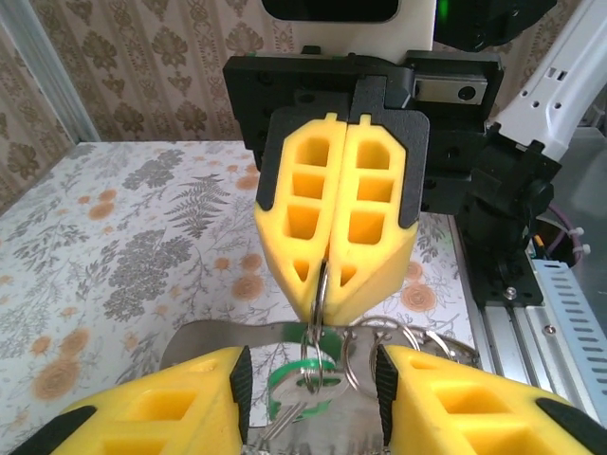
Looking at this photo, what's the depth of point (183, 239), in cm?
It's about 52.5 centimetres away.

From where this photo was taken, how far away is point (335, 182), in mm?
I'd estimate 115 millimetres.

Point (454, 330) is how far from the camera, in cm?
Maybe 39.1 centimetres.

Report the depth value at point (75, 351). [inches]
Point (75, 351) sits about 16.0 inches away.

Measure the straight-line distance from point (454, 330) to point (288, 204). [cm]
It comes to 34.2 centimetres.

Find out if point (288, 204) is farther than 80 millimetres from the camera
yes

